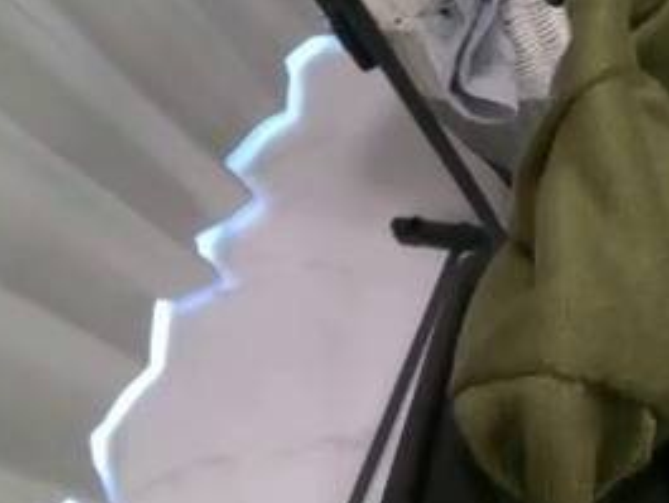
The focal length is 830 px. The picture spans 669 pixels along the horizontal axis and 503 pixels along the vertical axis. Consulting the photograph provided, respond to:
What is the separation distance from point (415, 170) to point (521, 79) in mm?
513

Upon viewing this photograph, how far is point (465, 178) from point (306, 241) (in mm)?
447

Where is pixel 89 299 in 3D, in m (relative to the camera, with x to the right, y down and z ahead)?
(-0.387, 0.080, 1.388)

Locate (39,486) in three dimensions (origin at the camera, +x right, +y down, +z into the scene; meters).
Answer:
(-0.451, 0.366, 1.325)

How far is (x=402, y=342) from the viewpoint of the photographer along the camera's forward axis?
4.144 ft

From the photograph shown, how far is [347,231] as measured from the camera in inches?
56.66

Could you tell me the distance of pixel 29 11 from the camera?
1232mm

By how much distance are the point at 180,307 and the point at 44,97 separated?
1.431 feet

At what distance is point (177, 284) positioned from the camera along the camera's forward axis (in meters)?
1.501

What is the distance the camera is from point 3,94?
1.224 m

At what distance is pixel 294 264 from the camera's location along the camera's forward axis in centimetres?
146.0

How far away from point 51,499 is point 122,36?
2.428ft

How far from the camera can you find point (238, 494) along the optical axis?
4.169ft

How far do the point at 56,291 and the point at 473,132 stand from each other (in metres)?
0.700

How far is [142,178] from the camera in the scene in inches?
55.96

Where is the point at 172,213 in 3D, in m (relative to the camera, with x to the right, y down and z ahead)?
(-0.270, -0.063, 1.472)

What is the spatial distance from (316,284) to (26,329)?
45.0cm

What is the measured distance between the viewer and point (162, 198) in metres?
1.457
